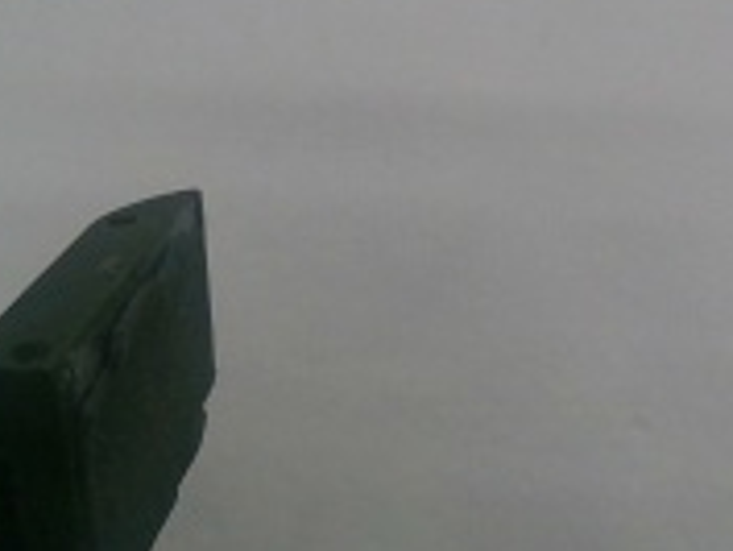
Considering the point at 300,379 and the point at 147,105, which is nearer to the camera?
the point at 300,379

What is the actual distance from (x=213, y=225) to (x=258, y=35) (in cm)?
4.5

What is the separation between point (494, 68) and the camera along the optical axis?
0.579 feet

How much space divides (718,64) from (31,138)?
5.32 inches

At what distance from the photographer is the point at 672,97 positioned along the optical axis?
0.176 metres

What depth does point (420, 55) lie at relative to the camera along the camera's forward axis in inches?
6.96

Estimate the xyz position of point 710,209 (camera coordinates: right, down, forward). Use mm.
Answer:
(63, -12, 162)

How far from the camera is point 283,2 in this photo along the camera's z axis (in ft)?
0.597

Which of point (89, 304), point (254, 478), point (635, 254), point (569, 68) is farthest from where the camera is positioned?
point (569, 68)

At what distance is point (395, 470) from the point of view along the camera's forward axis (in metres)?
0.133

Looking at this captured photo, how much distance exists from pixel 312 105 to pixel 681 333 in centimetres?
7.8

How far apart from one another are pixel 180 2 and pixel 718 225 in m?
0.113

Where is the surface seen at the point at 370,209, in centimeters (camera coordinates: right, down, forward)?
(0.1, -1.2, 15.7)

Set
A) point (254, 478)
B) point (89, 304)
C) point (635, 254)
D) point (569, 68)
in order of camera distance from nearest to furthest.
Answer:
point (89, 304) → point (254, 478) → point (635, 254) → point (569, 68)

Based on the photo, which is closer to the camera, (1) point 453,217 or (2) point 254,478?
(2) point 254,478

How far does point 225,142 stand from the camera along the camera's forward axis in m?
0.162

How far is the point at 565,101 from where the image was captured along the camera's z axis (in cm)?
17.3

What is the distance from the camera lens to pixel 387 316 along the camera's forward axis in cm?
14.6

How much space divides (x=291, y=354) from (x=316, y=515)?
0.084 ft

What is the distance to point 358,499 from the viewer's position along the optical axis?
13.1 centimetres

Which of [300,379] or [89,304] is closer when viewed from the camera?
[89,304]

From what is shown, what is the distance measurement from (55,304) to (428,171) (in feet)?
0.319

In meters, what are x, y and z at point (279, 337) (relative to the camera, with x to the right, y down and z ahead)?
(-0.013, 0.010, 0.143)
